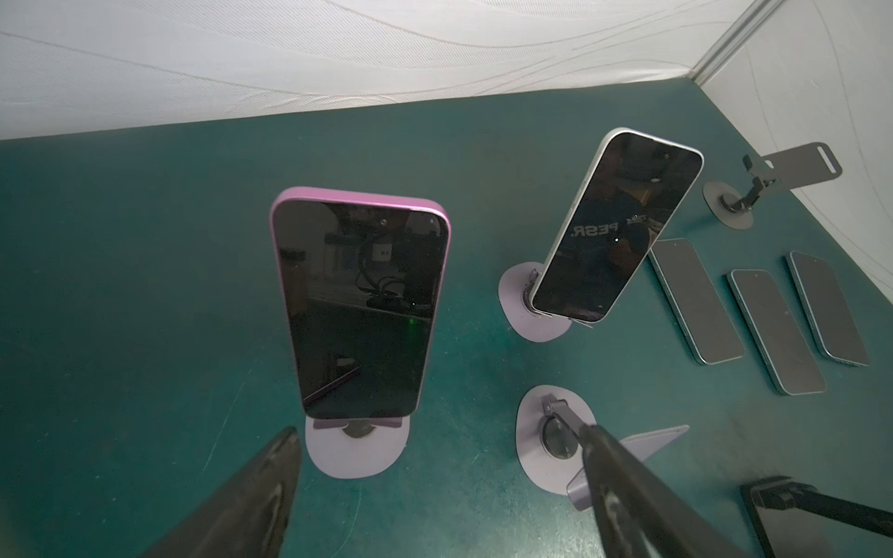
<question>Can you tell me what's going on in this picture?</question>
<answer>A gripper's two dark fingers reach over a table holding several phones, some propped on stands and others lying flat.</answer>
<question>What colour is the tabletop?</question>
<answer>Dark green</answer>
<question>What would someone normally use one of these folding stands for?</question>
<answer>It is normally used to prop up a phone so its screen can be seen hands-free.</answer>
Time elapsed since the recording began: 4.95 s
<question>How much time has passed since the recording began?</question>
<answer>4.95 s</answer>
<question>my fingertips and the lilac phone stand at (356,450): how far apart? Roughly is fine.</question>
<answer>7 inches</answer>
